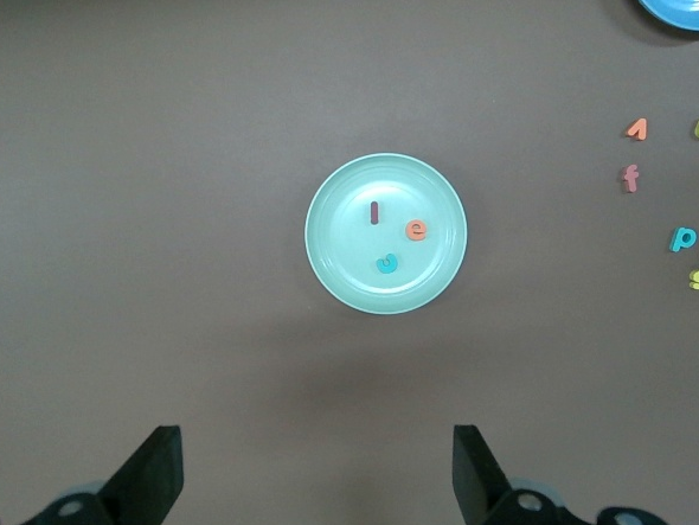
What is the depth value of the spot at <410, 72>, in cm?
That's 56.0 cm.
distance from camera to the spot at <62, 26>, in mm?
564 mm, roughly.
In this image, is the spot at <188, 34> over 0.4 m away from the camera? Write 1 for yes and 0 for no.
1
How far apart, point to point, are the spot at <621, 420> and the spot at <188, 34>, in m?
Close to 0.748 m.
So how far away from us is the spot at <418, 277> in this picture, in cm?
Depth: 58.3 cm.
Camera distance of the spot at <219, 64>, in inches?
Looks like 22.2 in.
